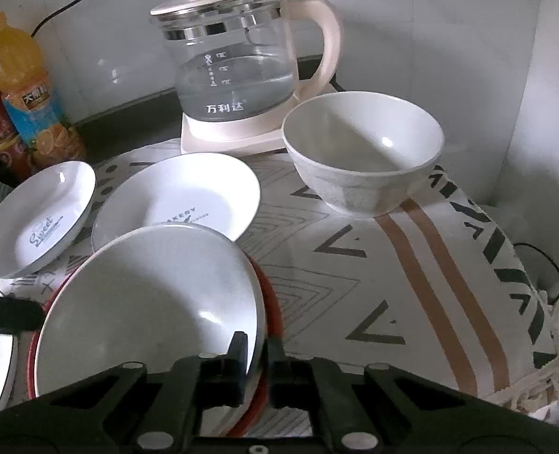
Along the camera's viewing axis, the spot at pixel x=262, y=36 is 13.4 inches out.
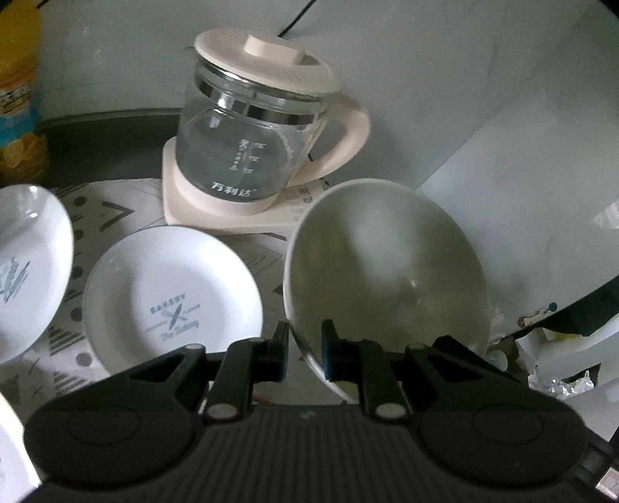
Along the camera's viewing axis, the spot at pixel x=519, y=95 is 22.4 inches out.
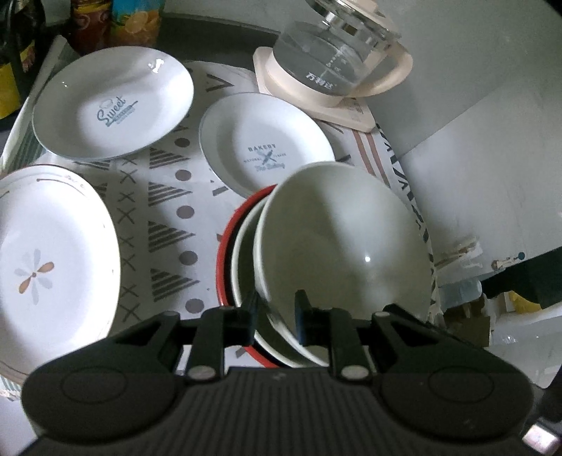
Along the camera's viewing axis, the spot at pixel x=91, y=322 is 6.9 inches out.
